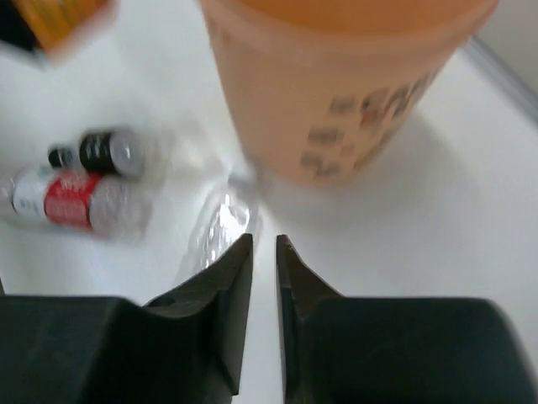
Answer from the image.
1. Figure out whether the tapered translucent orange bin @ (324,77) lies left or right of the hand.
right
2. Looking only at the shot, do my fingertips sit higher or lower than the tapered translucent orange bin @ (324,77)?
lower
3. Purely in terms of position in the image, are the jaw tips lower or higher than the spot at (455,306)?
higher
